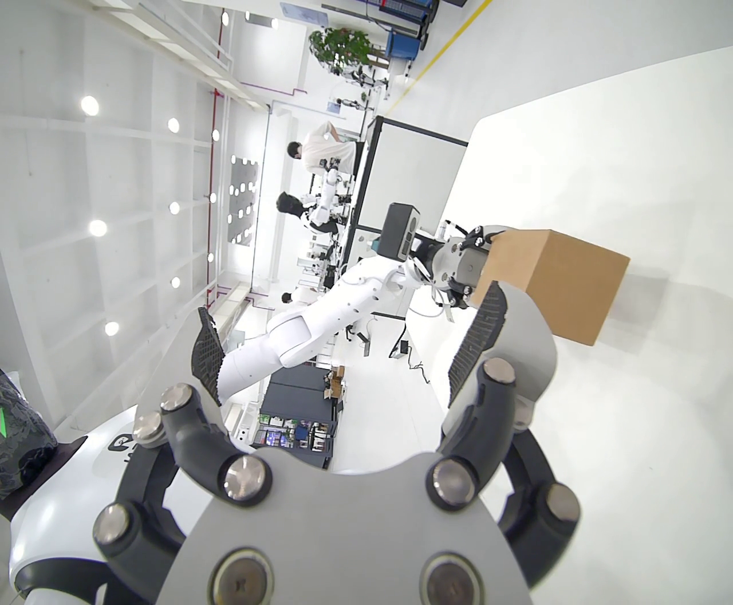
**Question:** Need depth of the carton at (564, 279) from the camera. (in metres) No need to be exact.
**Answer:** Estimated at 0.22 m.

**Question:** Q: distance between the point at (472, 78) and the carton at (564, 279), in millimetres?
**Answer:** Approximately 2817 mm.

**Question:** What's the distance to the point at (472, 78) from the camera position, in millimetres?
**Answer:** Around 2222 mm.

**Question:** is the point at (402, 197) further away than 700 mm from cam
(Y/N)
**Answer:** Y

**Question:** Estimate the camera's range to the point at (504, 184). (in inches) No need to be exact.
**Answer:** Somewhere near 20 in.

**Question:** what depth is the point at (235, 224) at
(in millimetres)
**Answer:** Roughly 6426 mm.

